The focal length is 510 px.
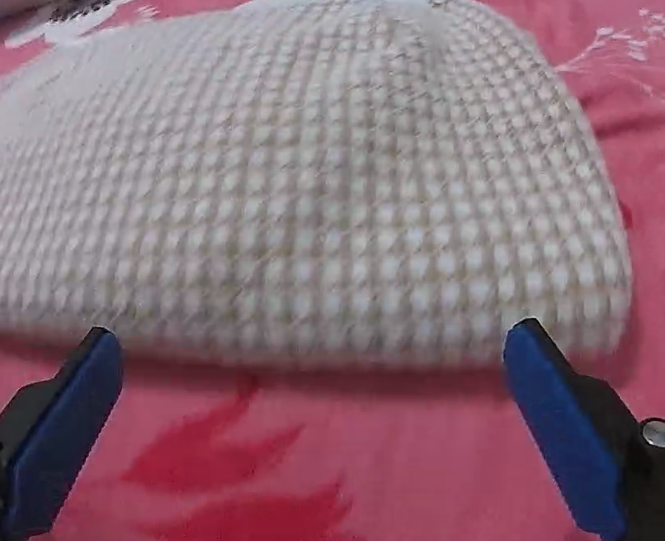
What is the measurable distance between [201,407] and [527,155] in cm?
19.4

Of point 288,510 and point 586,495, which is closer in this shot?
point 586,495

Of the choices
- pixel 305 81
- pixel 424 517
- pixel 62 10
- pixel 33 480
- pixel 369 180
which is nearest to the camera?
pixel 33 480

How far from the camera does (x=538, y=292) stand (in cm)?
18.8

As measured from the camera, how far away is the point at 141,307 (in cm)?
20.9

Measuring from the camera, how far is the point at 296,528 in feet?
0.614

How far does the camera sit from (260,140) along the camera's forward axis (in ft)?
0.752

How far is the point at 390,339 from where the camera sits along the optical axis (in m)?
0.196

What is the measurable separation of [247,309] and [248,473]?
71mm

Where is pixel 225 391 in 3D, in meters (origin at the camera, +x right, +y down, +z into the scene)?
(-0.048, 0.056, 0.225)

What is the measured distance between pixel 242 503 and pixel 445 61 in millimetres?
262

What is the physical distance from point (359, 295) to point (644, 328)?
0.458ft

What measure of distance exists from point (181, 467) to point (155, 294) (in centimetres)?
7.8

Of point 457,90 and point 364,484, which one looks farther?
point 457,90

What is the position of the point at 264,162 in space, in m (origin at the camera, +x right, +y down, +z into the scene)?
(-0.031, -0.048, 0.223)

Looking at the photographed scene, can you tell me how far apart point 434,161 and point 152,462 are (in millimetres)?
190

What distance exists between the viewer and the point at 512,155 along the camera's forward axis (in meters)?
0.233

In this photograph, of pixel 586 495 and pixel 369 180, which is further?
pixel 369 180

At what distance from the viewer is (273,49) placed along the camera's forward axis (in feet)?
0.921

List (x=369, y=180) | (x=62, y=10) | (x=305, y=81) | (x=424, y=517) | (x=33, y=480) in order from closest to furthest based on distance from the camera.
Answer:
(x=33, y=480) < (x=424, y=517) < (x=369, y=180) < (x=305, y=81) < (x=62, y=10)

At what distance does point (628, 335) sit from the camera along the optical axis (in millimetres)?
208

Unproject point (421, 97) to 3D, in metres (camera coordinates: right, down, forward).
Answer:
(0.047, -0.089, 0.252)

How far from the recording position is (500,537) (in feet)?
0.566
